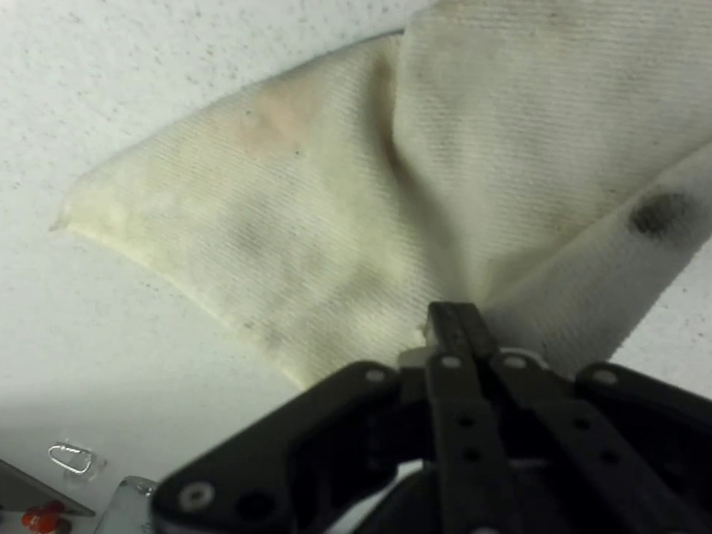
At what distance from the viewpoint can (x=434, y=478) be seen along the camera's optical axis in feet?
0.287

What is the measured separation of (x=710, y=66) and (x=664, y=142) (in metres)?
0.025

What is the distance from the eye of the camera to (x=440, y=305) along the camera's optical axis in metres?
0.163

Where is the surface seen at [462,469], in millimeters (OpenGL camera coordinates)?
(17, -32, -85)

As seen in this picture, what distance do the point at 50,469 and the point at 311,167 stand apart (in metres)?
0.685

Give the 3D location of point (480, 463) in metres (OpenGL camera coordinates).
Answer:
(0.020, -0.031, -0.087)

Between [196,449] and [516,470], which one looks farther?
[196,449]

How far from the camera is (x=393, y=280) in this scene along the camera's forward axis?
0.223 m

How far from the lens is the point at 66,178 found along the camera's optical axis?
0.293 meters

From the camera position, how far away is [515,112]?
0.629 ft

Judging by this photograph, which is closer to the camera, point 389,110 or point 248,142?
point 389,110

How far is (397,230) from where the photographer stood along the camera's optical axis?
0.707 ft

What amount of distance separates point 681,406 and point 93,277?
345mm

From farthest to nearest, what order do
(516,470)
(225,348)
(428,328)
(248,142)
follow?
1. (225,348)
2. (248,142)
3. (428,328)
4. (516,470)

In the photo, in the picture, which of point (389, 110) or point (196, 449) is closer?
point (389, 110)

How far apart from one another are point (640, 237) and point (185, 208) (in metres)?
0.196

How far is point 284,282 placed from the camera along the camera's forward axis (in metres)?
0.254

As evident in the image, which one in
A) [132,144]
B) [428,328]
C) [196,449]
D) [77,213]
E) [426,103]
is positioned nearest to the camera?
[428,328]

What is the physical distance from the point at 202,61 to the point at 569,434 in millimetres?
199

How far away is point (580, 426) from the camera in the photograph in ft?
0.317

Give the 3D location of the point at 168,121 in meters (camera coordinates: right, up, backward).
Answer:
(-0.086, 0.067, -0.250)

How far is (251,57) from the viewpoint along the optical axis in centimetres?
21.8

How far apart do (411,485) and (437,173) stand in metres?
0.139
